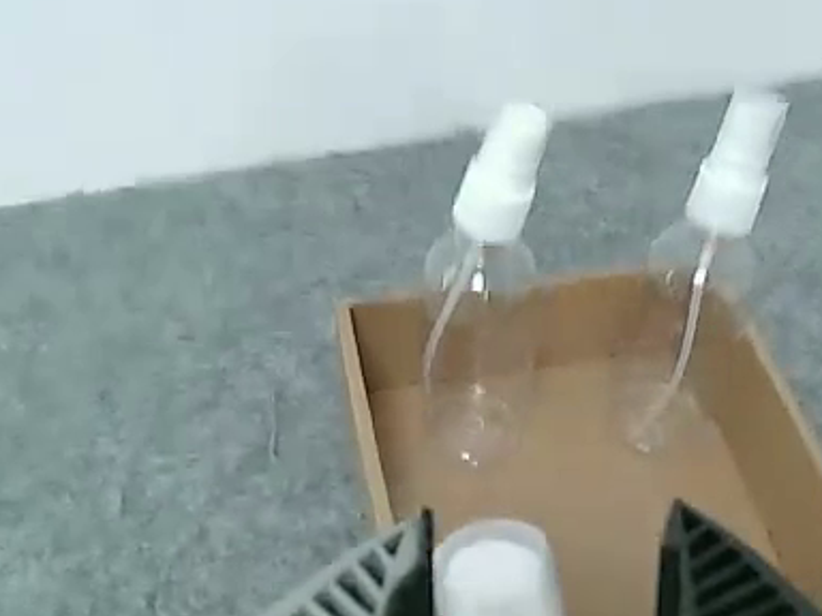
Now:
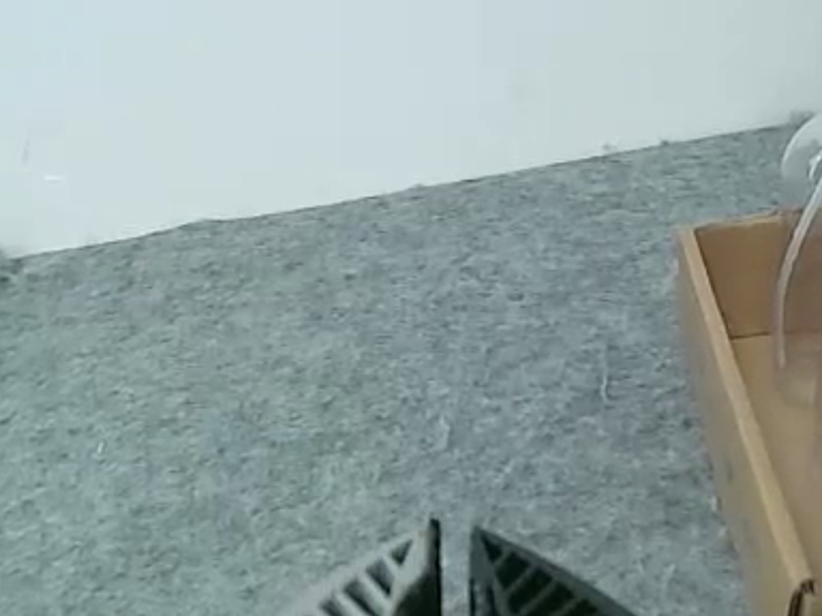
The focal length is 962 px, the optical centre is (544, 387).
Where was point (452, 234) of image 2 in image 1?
[117, 257]
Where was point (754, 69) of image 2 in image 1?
[419, 90]
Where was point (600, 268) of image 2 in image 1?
[270, 303]
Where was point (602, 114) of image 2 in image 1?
[271, 128]
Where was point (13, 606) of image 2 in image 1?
out of view
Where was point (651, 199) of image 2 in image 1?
[320, 221]
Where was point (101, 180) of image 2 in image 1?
out of view
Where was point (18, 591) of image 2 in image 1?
out of view
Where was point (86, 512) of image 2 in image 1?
out of view
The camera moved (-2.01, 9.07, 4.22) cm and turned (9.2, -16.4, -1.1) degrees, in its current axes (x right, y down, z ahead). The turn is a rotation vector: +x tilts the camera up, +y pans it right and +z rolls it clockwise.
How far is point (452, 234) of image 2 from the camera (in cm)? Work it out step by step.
Same point in image 1: (117, 257)
Lens distortion: small
With the camera's turn undone = (117, 257) rotated by (-9.2, 16.4, 1.1) degrees = (420, 412)
Parallax in y = 412 - 234 = 178 px
Pixels from centre = 412 - 387 = 25 px
Depth = (focal length * move down - pixels from centre * move ahead) / parallax = (962 * 9.07 - 25 * 4.22) / 178 = (8725.34 - 105.5) / 178 = 8619.84 / 178 = 48.4 cm
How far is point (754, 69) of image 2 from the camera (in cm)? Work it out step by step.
Same point in image 1: (419, 90)
Lens distortion: small
With the camera's turn undone = (419, 90) rotated by (-9.2, 16.4, 1.1) degrees = (701, 253)
Parallax in y = 253 - 69 = 184 px
Pixels from centre = 253 - 387 = -134 px
Depth = (focal length * move down - pixels from centre * move ahead) / parallax = (962 * 9.07 - (-134) * 4.22) / 184 = (8725.34 - (-565.48)) / 184 = 9290.82 / 184 = 50.5 cm
